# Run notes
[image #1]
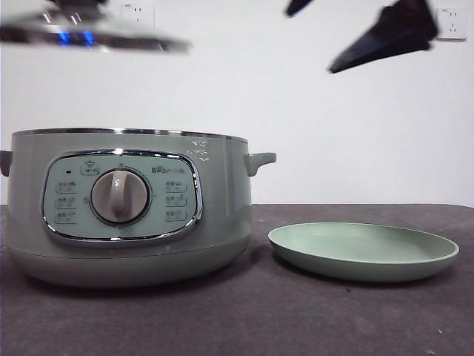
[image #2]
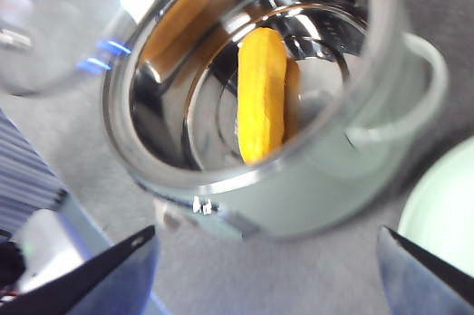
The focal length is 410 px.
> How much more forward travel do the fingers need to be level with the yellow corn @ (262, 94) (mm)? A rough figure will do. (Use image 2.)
~208 millimeters
